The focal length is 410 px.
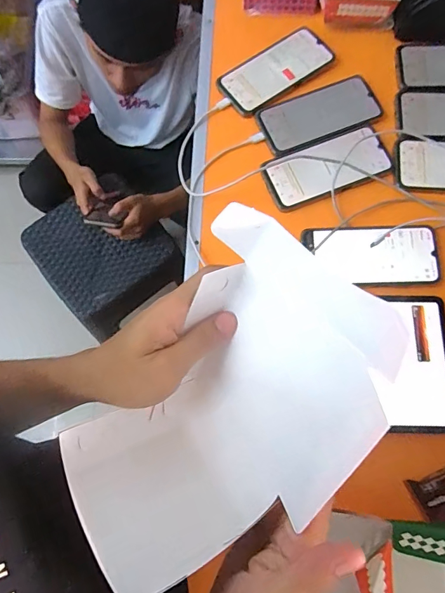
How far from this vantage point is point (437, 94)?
23.33 inches

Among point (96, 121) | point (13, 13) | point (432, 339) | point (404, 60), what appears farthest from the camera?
point (13, 13)

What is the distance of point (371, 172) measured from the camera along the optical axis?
0.563 m

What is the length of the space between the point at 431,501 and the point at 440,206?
359 mm

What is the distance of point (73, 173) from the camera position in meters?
0.949

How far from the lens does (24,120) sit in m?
1.427

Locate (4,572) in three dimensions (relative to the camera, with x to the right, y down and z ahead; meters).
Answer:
(-0.107, 0.135, 0.195)

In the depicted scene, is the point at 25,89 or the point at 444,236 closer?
the point at 444,236

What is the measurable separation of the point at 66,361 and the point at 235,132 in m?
0.426

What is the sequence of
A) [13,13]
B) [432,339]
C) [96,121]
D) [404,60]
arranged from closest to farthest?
[432,339] < [404,60] < [96,121] < [13,13]

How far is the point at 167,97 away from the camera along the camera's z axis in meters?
1.033

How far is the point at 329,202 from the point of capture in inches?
21.94

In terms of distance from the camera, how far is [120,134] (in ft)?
3.902

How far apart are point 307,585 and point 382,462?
12.13 inches

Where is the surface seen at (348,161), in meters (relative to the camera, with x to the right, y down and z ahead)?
(0.169, -0.180, 0.559)

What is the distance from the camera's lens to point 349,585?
364 mm

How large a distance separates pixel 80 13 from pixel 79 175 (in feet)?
1.000

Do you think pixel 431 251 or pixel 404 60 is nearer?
pixel 431 251

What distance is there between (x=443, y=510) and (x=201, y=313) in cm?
35.7

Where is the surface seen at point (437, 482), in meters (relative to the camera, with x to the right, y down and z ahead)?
(0.234, 0.203, 0.443)

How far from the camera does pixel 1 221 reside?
1732 millimetres

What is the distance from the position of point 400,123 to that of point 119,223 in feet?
1.812
